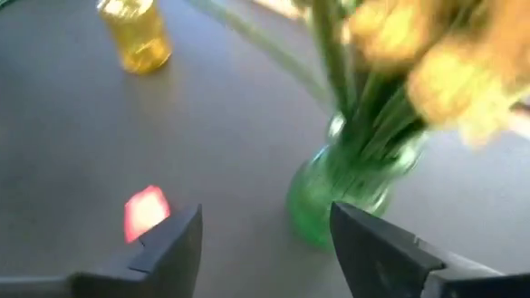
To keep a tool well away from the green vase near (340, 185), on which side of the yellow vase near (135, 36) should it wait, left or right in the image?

left

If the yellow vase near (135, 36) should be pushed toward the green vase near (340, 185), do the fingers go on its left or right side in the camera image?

left

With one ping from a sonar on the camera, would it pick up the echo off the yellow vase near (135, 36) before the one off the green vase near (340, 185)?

no

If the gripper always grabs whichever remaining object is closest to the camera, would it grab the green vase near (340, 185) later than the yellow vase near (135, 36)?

no

